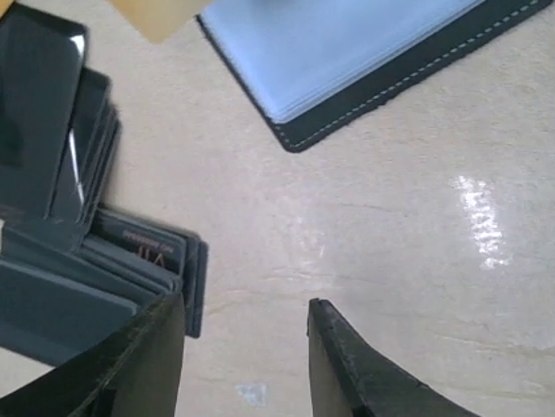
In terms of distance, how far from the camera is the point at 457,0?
0.176m

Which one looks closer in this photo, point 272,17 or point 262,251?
point 272,17

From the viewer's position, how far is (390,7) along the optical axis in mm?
182

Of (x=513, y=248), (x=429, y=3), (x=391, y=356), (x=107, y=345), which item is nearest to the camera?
(x=107, y=345)

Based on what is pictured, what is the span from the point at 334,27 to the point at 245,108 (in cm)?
5.0

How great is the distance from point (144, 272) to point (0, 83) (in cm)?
10.2

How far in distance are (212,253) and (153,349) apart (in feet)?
0.480

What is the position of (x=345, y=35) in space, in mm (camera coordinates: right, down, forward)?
(22, -57, 190)

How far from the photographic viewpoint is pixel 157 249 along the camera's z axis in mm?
255

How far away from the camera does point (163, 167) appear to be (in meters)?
0.245

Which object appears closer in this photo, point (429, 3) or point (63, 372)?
point (63, 372)

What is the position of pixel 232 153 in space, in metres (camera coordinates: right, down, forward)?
(-0.018, -0.022, 0.231)

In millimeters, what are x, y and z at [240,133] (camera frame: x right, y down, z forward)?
(-15, -29, 227)

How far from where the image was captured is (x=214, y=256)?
253 mm

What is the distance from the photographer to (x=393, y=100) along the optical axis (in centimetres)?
20.2

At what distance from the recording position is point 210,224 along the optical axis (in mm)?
247

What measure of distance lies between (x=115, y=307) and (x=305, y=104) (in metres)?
0.128

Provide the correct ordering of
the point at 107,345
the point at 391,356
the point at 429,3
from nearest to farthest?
the point at 107,345
the point at 429,3
the point at 391,356

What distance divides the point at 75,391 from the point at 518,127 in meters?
0.164

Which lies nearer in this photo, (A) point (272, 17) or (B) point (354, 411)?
(B) point (354, 411)

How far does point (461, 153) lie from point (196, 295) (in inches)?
5.22

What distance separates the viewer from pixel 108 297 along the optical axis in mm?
257

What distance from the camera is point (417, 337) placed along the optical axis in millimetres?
235
